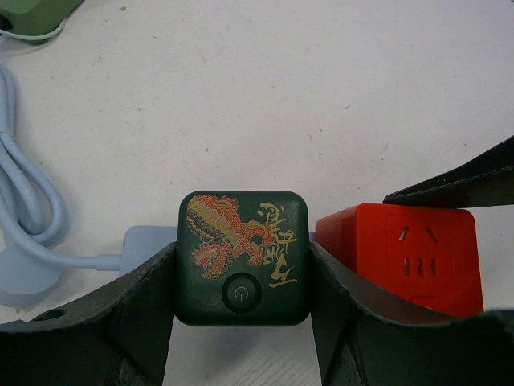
[request] To stack the dark green cube adapter at (x=243, y=255) on top of the red cube adapter at (x=418, y=252), which way across the picture must the dark green cube adapter at (x=243, y=255) be moved, left or right?
[reply] right
[request] One person says the red cube adapter at (x=418, y=252) is left of the dark green cube adapter at (x=243, y=255) in the camera view; another says right. Which word did the mistaken person use: left or right?
[reply] left
